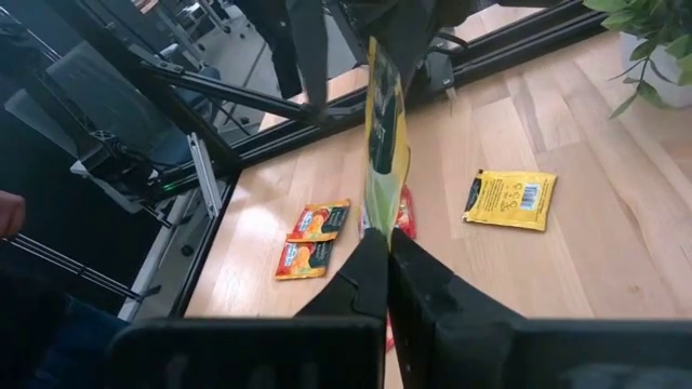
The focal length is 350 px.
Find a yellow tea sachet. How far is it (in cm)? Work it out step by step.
Position in the image: (508, 201)
Edge pixels: (469, 192), (550, 202)
Size in the image = sqrt((550 - 469)**2 + (202 - 192)**2) = 82 px
True size ~ 7.4 cm
Depth = focal length * true size / size in the image = 350 * 7.4 / 82 = 31.6 cm
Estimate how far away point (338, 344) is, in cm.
3.5
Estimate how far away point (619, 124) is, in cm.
33.1
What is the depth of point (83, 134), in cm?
68.5
